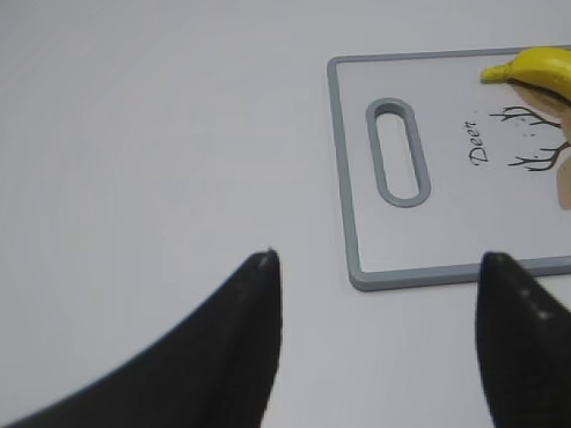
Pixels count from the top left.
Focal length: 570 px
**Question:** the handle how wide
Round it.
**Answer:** 4 cm

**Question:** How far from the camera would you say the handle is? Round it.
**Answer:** 49 cm

